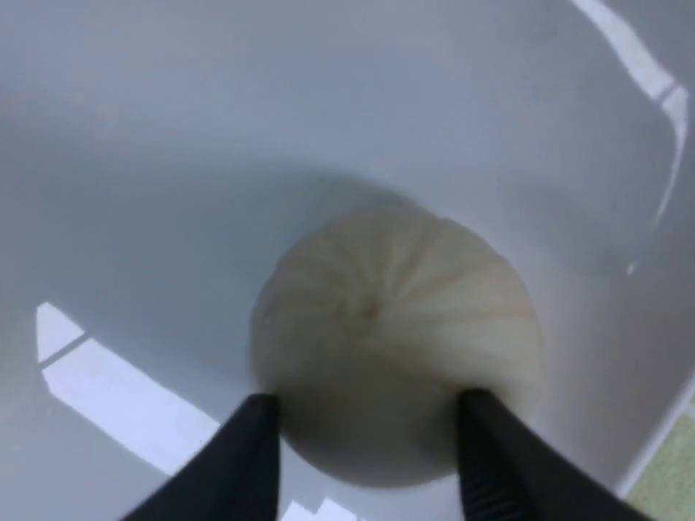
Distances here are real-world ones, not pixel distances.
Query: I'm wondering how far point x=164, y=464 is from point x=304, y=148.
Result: Close to 0.087 metres.
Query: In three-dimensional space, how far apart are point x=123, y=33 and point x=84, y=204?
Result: I'd say 0.041 metres.
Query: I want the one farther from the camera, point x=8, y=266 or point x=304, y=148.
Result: point x=8, y=266
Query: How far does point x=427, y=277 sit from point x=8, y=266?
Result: roughly 0.112 metres
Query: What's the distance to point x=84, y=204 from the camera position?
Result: It's 0.159 metres away.
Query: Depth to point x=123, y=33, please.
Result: Its depth is about 0.150 metres.
